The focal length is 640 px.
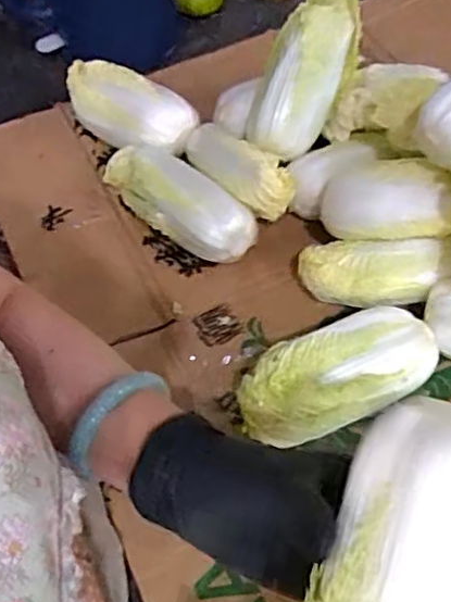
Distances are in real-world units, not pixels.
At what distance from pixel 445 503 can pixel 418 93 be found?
40.1 cm

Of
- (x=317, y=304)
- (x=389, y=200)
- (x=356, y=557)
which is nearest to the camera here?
(x=356, y=557)

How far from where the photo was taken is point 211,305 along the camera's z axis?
59.4 centimetres

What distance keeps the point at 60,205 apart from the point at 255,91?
0.230 metres

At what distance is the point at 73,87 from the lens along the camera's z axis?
2.271 feet

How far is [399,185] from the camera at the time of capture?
1.734 feet

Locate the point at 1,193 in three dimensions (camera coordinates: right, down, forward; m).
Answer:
(-0.238, -0.114, 0.690)

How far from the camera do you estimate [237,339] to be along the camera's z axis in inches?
22.46

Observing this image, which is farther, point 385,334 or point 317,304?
point 317,304

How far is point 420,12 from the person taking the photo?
2.601ft

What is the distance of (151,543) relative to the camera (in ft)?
1.583

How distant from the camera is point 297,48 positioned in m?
0.597

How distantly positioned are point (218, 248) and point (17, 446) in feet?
1.115

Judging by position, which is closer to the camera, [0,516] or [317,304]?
[0,516]

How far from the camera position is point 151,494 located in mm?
323

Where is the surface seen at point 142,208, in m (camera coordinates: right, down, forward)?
(-0.078, -0.088, 0.615)

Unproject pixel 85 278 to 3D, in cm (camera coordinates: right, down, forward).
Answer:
(-13.5, -2.1, 62.3)

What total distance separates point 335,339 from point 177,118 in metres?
0.295

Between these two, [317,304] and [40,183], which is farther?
[40,183]

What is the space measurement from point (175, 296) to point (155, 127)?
6.87 inches

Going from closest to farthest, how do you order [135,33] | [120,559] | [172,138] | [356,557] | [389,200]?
[356,557] < [120,559] < [389,200] < [172,138] < [135,33]

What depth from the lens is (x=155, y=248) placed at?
631 mm

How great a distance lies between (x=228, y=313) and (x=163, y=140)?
0.194 m
